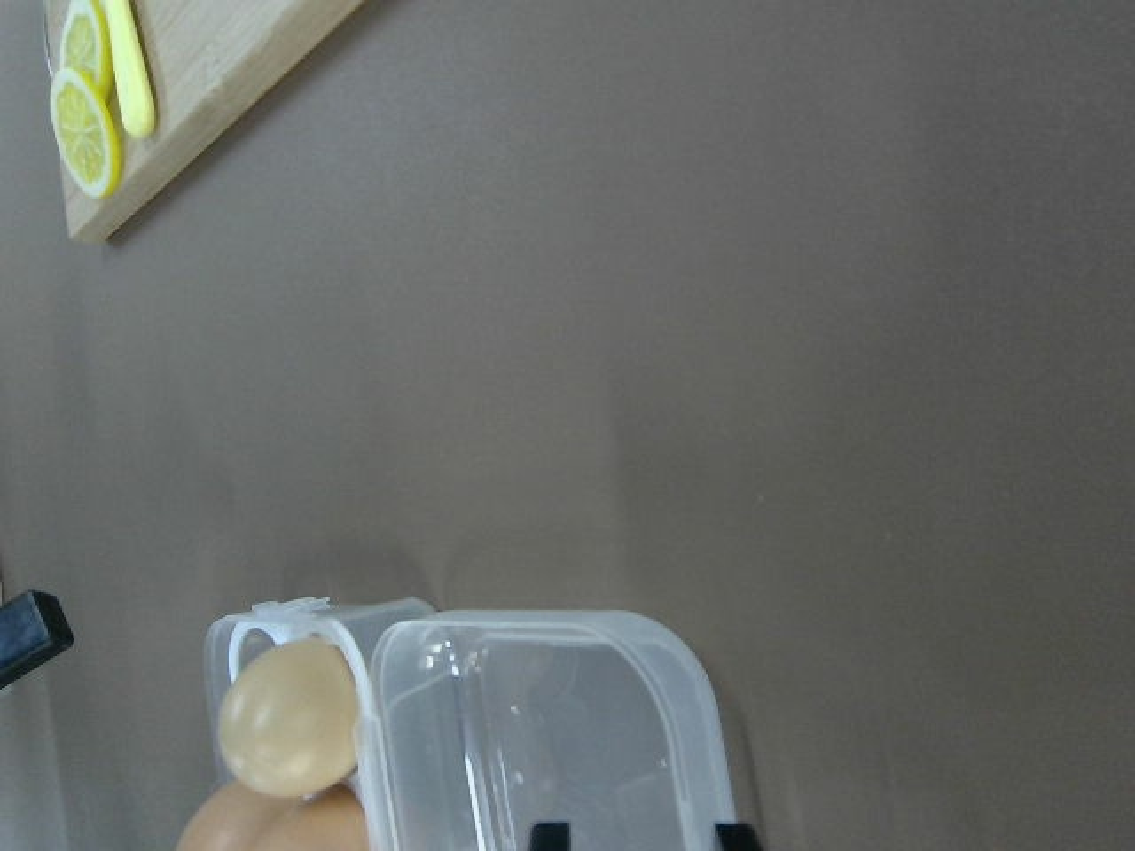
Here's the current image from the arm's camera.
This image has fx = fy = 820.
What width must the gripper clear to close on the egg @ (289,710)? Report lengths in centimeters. ~3.8 centimetres
